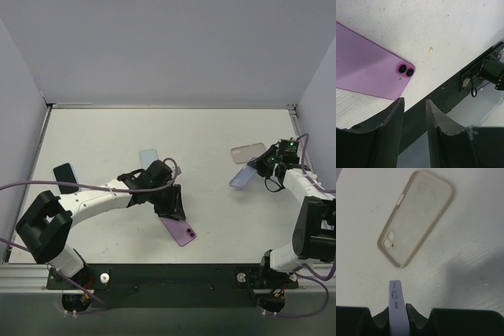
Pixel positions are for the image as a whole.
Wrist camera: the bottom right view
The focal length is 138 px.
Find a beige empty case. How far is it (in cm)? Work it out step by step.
Position in the image: (416, 217)
Endpoints: (391, 263), (437, 176)
Span in the image = √((437 - 391)² + (263 - 176)²) = 98 px
True span ≈ 15.0 cm
Distance from the camera = focal length · true span / span in the image = 138 · 15.0 / 98 = 21.1 cm
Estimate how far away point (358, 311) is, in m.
0.035
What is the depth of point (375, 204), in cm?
24.9
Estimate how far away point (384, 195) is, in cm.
23.3
